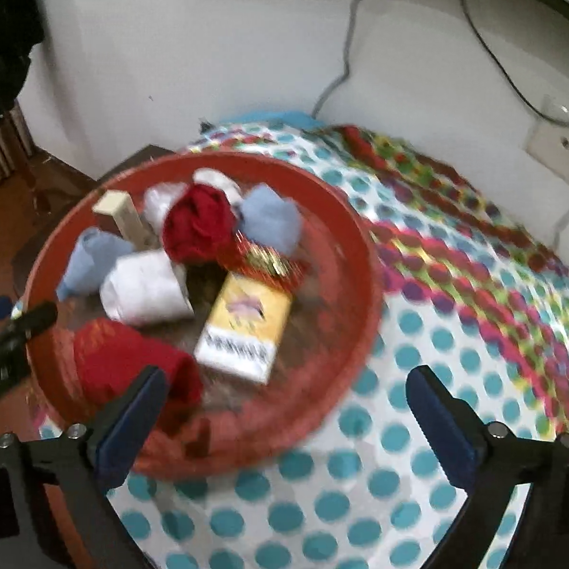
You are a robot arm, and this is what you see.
* **the polka-dot cloth vs the yellow box at [243, 328] nearer:** yellow box
* **the yellow box at [243, 328] grip opening (centimeters):** 5.4
* **viewer distance to the brown box at [121, 218] (centimeters):** 23.1
* **depth at the round red tray (centimeters):** 25.5
